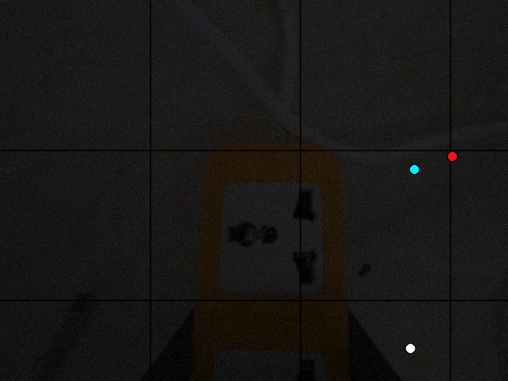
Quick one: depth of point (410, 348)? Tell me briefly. 102 mm.
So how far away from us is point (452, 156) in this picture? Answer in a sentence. That's 118 mm.
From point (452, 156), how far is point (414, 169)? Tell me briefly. Around 23 mm.
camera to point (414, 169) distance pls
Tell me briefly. Roughly 118 mm from the viewpoint.
